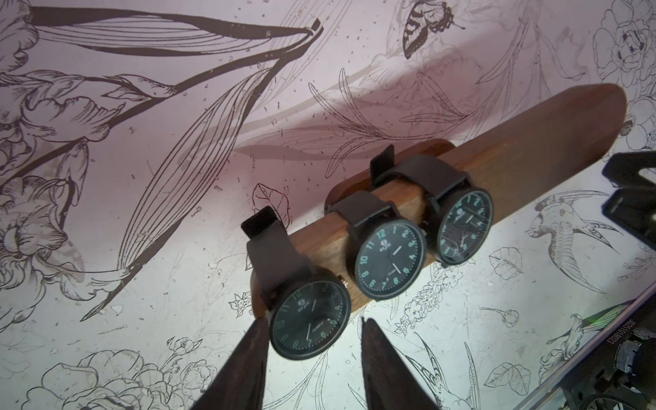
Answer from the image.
Forward distance along the tool axis, fingertips to the brown wooden stand at (532,141)? -> 6.9 centimetres
How far forward until the jaws are level with the endmost watch at (310,318)? -> 0.6 centimetres
how far left right up down to get on the brown wooden stand at (532,141) -> right 12.3 centimetres and up 5.7 centimetres
